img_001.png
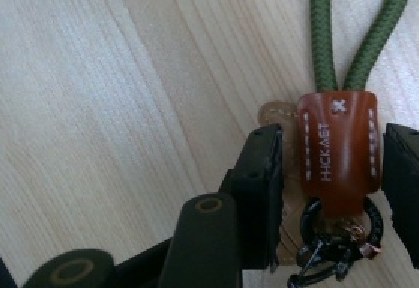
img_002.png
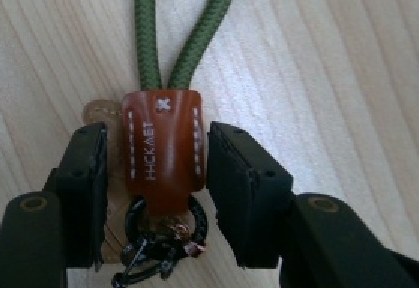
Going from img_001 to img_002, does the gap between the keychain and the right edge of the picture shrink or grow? grow
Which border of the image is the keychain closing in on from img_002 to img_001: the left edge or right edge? right edge
